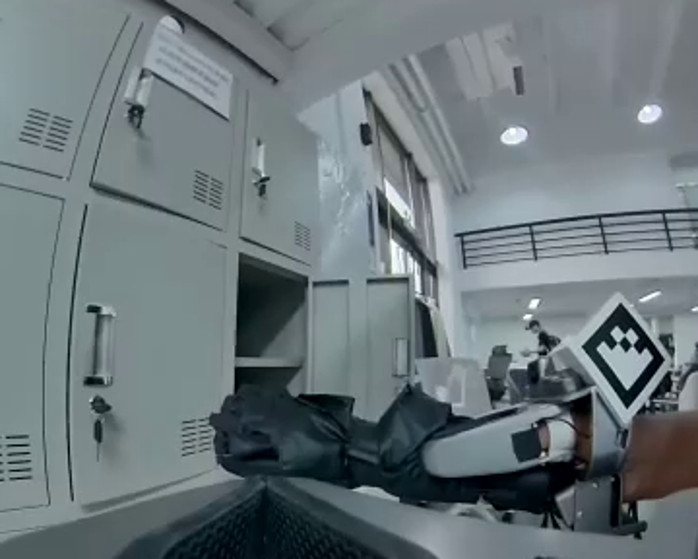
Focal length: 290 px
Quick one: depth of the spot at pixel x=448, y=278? Approx. 5871 mm.
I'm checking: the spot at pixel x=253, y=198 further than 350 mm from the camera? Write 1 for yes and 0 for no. 1
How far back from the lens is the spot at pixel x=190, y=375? Approx. 407 mm.
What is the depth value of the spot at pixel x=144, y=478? Approx. 288 mm.
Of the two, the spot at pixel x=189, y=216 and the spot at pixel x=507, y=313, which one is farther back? The spot at pixel x=507, y=313.
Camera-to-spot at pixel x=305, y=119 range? Approx. 1932 mm.
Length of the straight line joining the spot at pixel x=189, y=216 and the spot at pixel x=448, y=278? Approx. 5836 mm.
